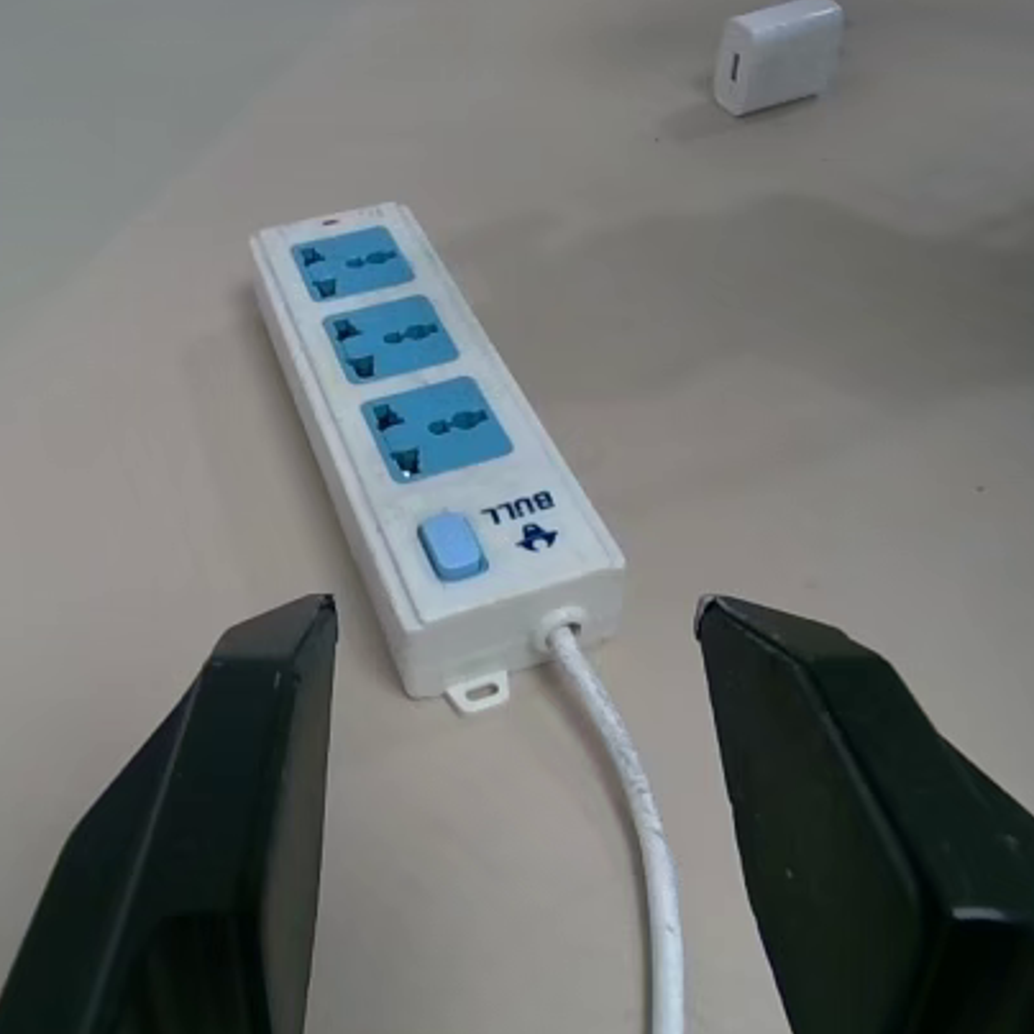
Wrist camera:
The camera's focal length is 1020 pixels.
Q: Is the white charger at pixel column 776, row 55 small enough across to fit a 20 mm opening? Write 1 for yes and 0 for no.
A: 0
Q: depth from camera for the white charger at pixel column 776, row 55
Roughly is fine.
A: 15 in.
